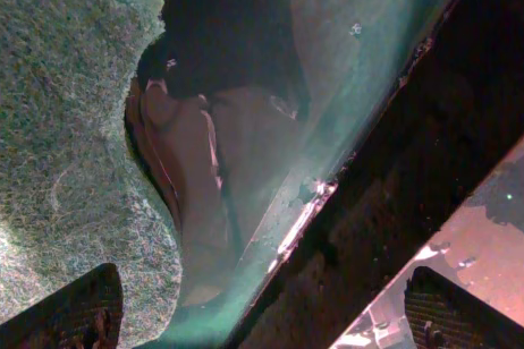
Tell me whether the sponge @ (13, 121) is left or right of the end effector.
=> left
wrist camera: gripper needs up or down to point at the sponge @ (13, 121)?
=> up
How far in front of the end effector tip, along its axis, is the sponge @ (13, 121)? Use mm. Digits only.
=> 19
